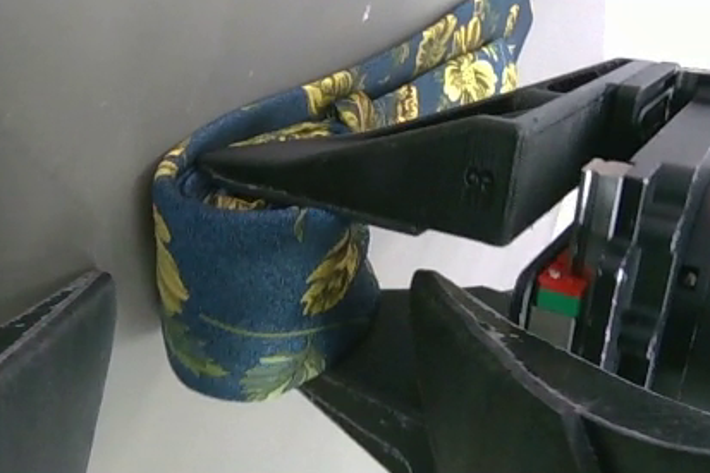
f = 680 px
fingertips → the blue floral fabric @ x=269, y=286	0.9 centimetres.
